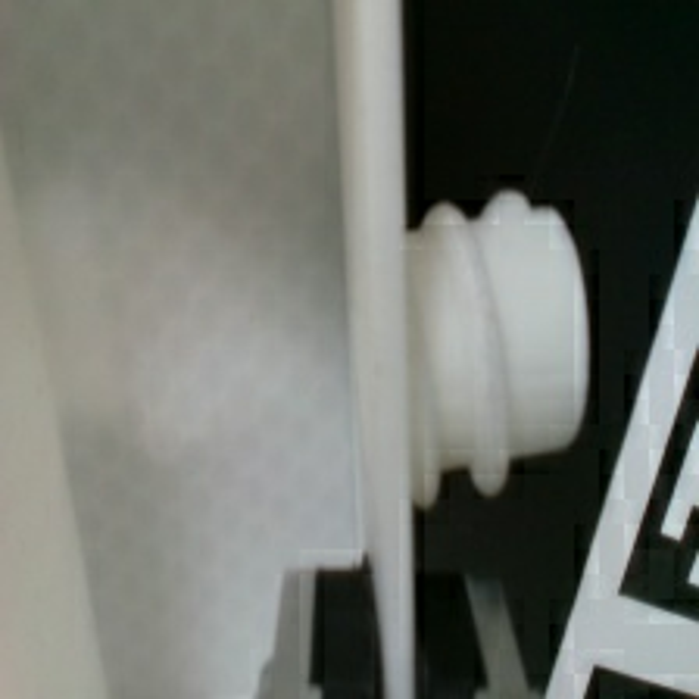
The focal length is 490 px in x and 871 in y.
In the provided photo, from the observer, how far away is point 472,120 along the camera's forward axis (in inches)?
3.84

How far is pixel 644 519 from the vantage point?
4.86 inches

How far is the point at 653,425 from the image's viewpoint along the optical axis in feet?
0.386

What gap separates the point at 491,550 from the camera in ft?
0.396

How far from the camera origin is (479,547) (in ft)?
0.394

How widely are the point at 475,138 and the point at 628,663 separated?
0.094 metres

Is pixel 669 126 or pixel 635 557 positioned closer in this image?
pixel 669 126

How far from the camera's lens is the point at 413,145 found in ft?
0.322

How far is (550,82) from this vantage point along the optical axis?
0.098 meters

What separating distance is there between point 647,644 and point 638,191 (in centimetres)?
7.2

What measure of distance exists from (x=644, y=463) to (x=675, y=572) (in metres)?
0.023

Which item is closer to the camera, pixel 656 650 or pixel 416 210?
pixel 416 210

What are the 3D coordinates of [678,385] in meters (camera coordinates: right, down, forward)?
(0.076, 0.005, 0.116)

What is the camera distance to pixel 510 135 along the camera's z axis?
99 millimetres

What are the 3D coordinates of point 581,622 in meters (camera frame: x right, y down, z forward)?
(0.059, 0.041, 0.129)

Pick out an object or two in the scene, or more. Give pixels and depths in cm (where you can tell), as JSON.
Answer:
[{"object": "black-and-white tag", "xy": [656, 469], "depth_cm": 12.1}, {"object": "ribbed white round knob", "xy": [500, 344]}]

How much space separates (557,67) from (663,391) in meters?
0.053
